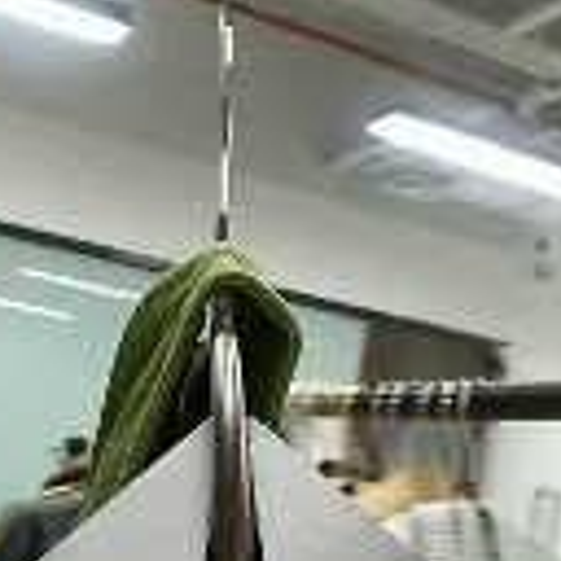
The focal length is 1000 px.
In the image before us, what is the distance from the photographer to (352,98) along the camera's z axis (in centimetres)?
388.9

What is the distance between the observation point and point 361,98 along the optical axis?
12.823 ft

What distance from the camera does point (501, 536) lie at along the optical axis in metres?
0.744

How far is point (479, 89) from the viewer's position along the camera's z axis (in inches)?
144.64

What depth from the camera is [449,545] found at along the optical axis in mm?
713
